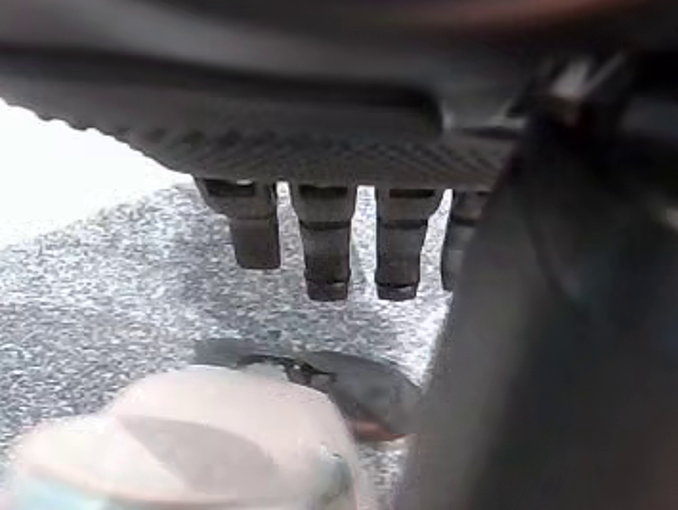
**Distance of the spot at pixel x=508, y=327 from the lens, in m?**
About 0.058 m.

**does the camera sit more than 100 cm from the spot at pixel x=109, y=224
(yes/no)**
no

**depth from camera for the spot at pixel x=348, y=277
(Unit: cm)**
It's about 20.1 cm away.

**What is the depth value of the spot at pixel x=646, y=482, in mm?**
That's 52 mm.

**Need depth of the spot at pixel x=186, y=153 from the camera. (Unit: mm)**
Looks like 86 mm.

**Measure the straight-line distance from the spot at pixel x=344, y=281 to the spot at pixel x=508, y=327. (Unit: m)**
Estimated: 0.142 m.

